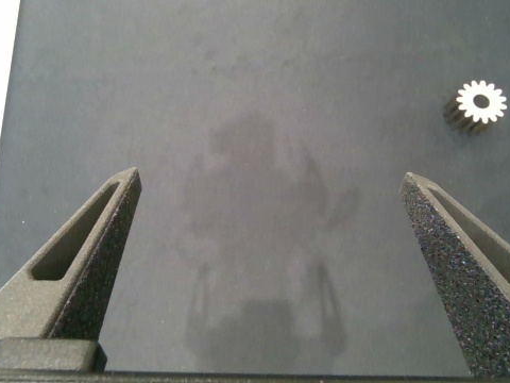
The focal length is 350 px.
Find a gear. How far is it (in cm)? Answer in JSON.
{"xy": [474, 110], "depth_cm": 30.6}
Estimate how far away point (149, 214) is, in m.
0.324
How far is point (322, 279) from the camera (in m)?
0.301
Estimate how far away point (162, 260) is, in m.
0.312
